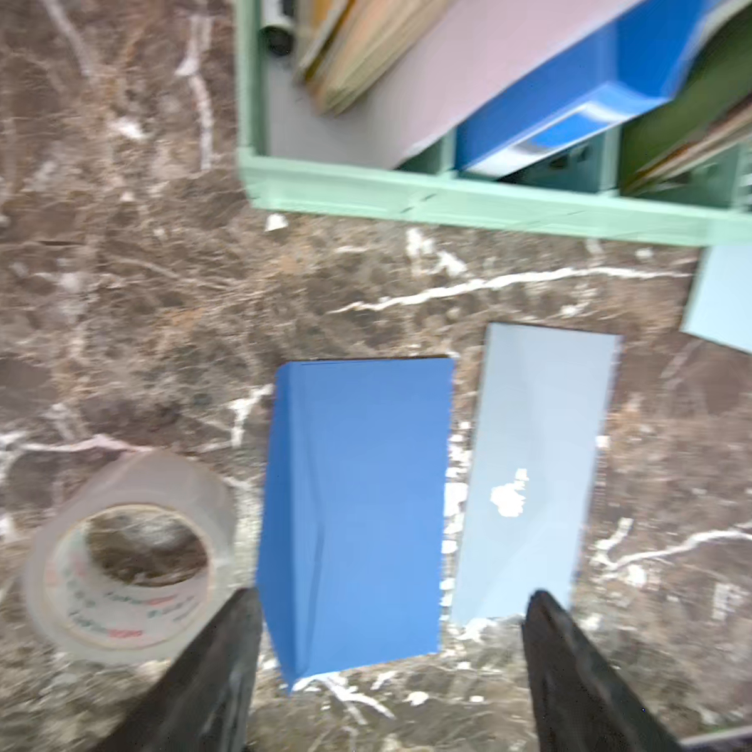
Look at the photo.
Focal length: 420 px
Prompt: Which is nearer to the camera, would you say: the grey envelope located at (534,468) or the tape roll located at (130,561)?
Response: the tape roll

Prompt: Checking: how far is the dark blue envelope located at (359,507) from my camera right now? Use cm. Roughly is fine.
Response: about 29cm

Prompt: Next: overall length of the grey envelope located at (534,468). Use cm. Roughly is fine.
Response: about 22cm

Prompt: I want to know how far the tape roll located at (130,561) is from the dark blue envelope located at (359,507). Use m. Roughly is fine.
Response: about 0.14m

